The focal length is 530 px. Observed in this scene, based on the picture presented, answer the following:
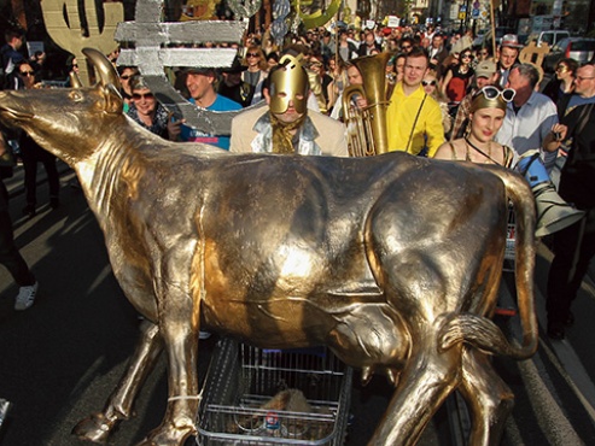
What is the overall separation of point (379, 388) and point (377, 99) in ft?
8.06

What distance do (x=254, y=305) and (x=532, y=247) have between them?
1157 mm

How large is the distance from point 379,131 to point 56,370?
3.30 metres

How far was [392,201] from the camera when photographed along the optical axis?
1.99 meters

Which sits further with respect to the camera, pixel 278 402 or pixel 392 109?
pixel 392 109

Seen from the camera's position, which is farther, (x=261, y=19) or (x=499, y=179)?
(x=261, y=19)

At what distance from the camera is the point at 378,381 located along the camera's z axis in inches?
154

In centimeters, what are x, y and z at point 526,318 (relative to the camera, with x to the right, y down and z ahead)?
(94, 40, 218)

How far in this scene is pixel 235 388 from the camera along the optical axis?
3.12m

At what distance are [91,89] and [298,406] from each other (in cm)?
185

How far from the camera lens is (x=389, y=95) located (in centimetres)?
523

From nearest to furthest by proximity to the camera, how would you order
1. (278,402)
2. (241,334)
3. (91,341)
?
(241,334) < (278,402) < (91,341)

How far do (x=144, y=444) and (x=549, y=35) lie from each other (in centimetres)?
2981

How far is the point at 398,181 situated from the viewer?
80.9 inches

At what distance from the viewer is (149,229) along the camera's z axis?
2.23 m

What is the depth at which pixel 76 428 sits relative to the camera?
2.95 meters

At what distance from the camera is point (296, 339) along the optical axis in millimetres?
2228

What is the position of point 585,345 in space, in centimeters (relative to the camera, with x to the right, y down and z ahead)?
(242, 103, 441)

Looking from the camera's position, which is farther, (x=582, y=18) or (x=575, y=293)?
(x=582, y=18)

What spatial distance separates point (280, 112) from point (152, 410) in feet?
7.01

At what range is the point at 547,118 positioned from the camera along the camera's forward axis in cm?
541

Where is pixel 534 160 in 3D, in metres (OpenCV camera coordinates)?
(1.48, -0.39, 3.30)

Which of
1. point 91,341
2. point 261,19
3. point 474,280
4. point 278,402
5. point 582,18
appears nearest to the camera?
point 474,280
